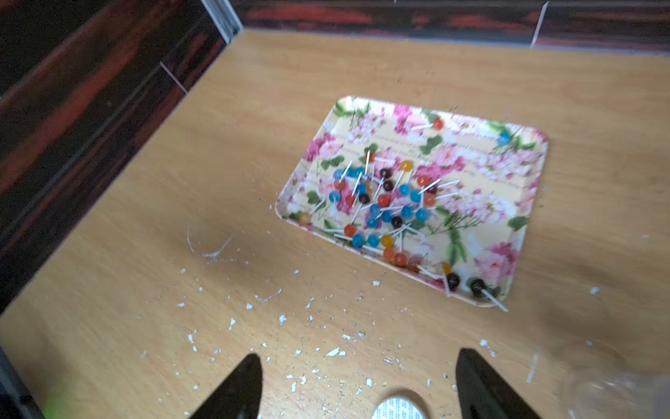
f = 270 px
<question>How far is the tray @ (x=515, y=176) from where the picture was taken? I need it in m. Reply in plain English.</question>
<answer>I'd say 0.292 metres.</answer>
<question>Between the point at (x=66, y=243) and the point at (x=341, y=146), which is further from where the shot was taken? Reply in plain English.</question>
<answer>Probably the point at (x=66, y=243).</answer>
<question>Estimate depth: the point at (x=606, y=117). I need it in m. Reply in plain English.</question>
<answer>It's about 0.290 metres away.</answer>
